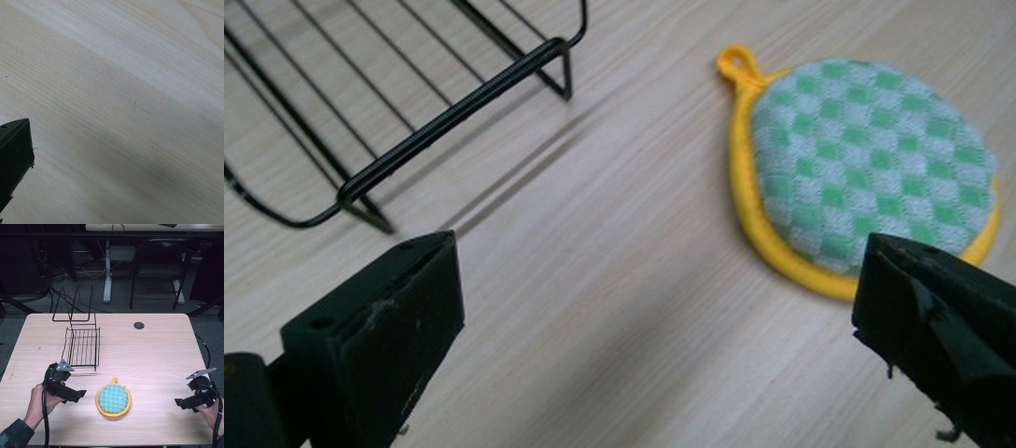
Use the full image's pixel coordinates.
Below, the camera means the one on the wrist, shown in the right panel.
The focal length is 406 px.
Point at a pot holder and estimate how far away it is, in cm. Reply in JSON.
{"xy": [869, 169], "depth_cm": 17.1}
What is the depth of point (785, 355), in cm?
16.9
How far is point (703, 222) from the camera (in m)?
0.189
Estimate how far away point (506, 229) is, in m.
0.183
